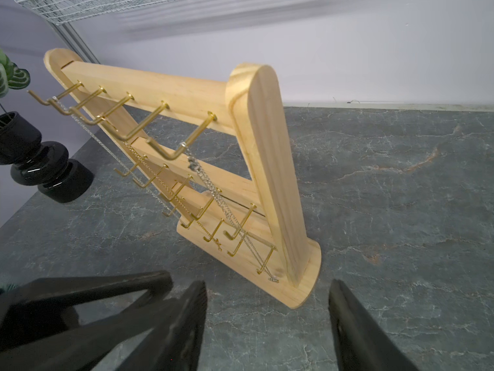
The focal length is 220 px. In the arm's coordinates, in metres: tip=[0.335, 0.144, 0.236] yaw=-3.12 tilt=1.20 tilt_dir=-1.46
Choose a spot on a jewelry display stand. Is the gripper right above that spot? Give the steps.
Jewelry display stand: pixel (265, 149)
Where the gripper would land: (308, 347)
Offset right in the image ≈ 0.005 m (measured in the arm's xy plane; from this camera angle, the point appears left of the landing spot)
Offset up in the image ≈ 0.057 m
Image right, in the arm's axes = (cos(yaw), sin(yaw)) = (cos(-3.12), sin(-3.12)) = (-1.000, -0.022)
Image up, in the arm's axes = (-sin(yaw), cos(yaw)) = (0.022, -1.000)
Move = offset right × image right + offset up × image up = 0.005 × (-1.000, -0.022) + 0.057 × (0.022, -1.000) = (-0.004, -0.057) m
Target = tip + move = (0.335, 0.144) + (-0.004, -0.057) = (0.331, 0.087) m
Distance to move = √((-0.004)² + (-0.057)²) = 0.057 m
Lined up (within 0.02 m)? 0.057 ≥ 0.02, so no
